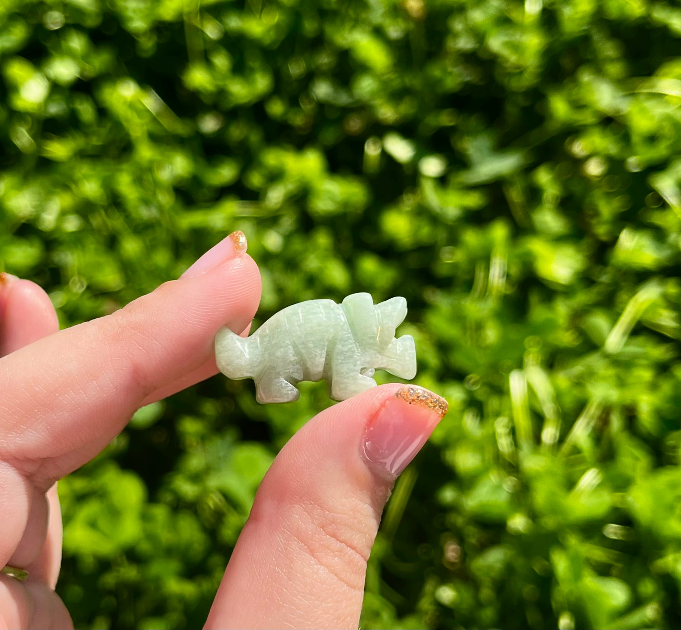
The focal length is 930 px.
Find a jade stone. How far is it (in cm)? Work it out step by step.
Pixel: (320, 347)
Opposite edges: (218, 362), (413, 338)
Span in pixels = sqrt((413 - 218)^2 + (362 - 338)^2) = 196 px
Real span ≈ 3.2 cm
Depth = focal length * real span / span in pixels = 930 * 3.2 / 196 = 15.2 cm
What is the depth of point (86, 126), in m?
0.21
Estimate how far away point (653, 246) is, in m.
0.20
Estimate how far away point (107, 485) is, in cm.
18.4
